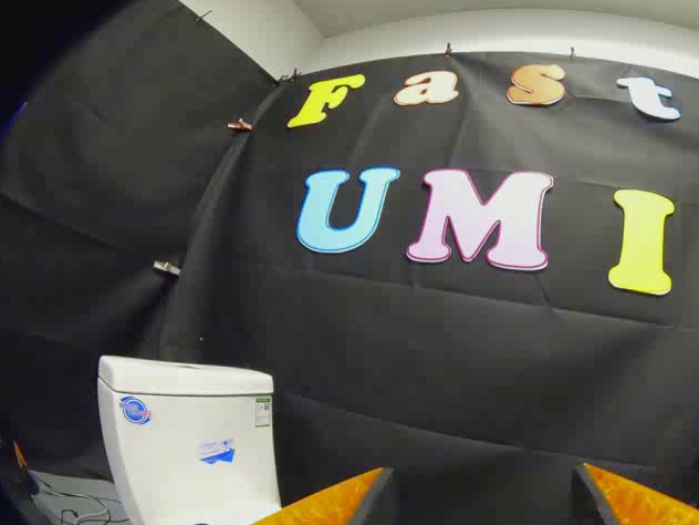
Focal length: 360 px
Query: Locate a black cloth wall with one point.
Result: (x=479, y=372)
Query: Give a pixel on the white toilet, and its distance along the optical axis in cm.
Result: (x=214, y=461), 51 cm
